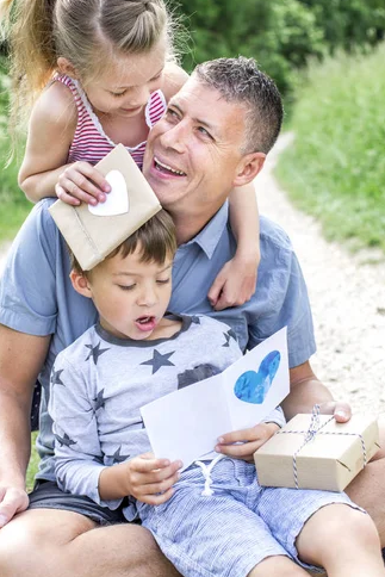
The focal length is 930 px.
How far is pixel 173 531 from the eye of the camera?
7.53 ft

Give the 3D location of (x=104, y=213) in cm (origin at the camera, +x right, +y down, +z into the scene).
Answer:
(-23, -19, 239)

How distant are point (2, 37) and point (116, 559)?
1.75 m

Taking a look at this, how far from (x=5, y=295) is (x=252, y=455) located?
818 mm

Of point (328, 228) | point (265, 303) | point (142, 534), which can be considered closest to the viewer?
point (142, 534)

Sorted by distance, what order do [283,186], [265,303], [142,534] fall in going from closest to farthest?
[142,534], [265,303], [283,186]

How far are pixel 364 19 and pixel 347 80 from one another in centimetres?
1493

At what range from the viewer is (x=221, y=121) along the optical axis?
2624 mm

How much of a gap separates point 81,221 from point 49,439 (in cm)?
66

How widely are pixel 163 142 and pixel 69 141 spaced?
0.40 metres

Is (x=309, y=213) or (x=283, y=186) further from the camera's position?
(x=283, y=186)

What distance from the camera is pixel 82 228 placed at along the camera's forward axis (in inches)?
94.4

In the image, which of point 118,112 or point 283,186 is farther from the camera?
point 283,186

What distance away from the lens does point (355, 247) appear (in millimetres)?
6132

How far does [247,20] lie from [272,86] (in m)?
20.1

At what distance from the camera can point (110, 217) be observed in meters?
2.38

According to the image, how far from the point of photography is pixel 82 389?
2424 mm

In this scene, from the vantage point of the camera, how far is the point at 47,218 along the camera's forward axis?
8.67 ft

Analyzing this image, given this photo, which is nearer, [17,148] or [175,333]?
[175,333]

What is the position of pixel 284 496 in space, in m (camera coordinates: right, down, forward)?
(0.23, 0.52, 2.33)

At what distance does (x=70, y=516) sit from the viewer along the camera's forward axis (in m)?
2.36

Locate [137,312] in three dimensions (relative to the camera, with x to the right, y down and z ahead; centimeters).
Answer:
(-14, 6, 242)

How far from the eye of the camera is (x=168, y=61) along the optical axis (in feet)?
10.3
